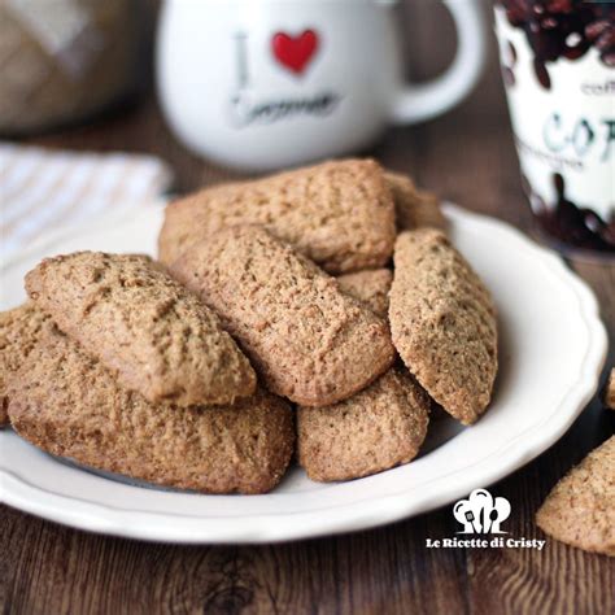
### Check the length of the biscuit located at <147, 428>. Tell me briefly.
Best guess, 80 millimeters.

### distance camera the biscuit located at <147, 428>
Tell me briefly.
Somewhere near 421 millimeters.

